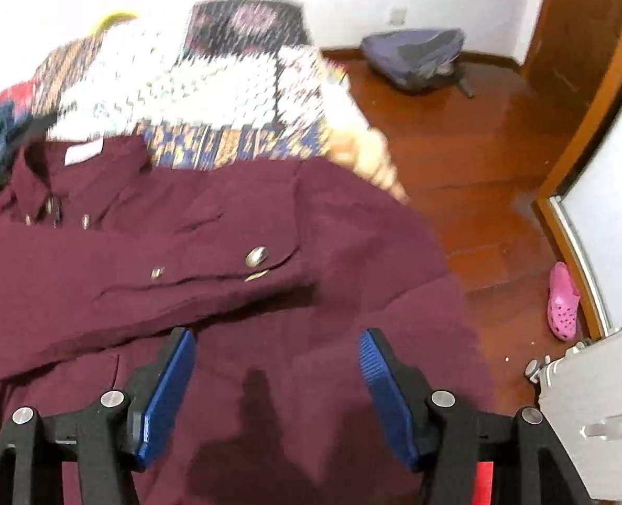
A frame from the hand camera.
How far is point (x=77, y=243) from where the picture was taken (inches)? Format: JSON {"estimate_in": 11}
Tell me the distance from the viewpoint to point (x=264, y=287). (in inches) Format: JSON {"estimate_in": 8}
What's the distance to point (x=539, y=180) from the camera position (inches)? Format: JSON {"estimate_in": 40}
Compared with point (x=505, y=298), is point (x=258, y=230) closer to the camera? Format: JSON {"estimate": true}
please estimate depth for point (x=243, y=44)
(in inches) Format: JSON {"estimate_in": 20}
